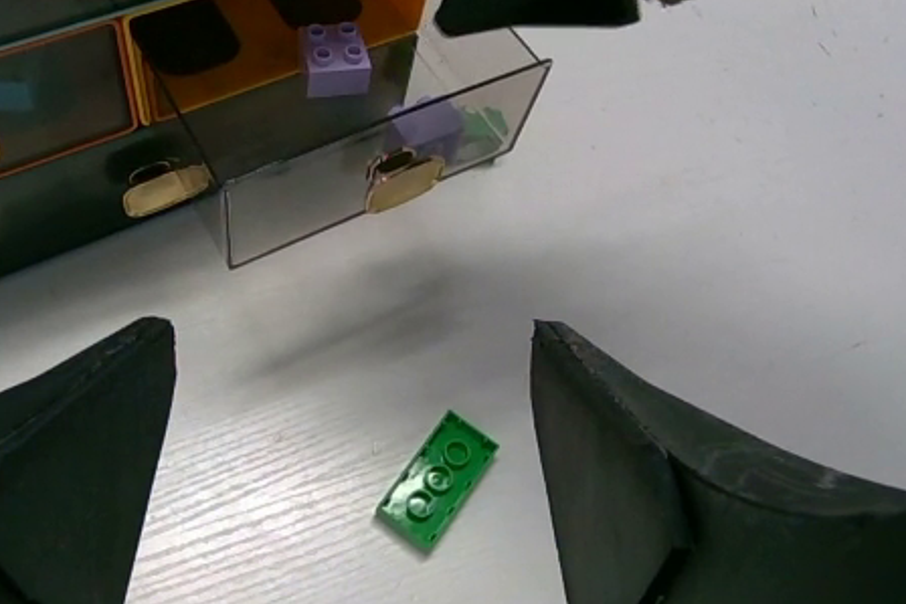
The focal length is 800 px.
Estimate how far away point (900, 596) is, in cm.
4.8
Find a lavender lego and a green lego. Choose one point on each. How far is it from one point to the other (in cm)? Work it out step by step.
Lavender lego: pixel (336, 57), depth ~ 39.6 cm
Green lego: pixel (435, 483), depth ~ 39.2 cm
Offset across the image ~ 21.7 cm
Depth offset = 39.6 - 39.2 = 0.4 cm
Distance = sqrt(offset across the image**2 + depth offset**2) = sqrt(21.7**2 + 0.4**2) = 21.7 cm
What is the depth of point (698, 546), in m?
0.071
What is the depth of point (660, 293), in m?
0.476
